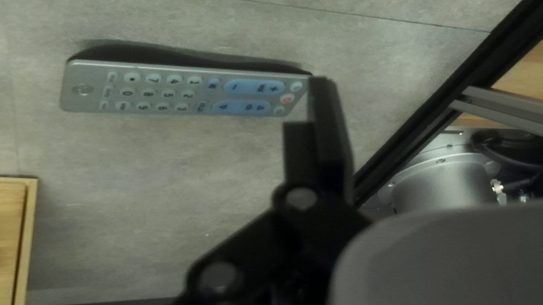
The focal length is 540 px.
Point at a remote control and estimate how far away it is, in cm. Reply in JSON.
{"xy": [124, 79], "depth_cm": 30.4}
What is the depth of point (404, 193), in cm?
51.9
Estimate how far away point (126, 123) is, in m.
0.391
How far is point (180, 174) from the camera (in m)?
0.472
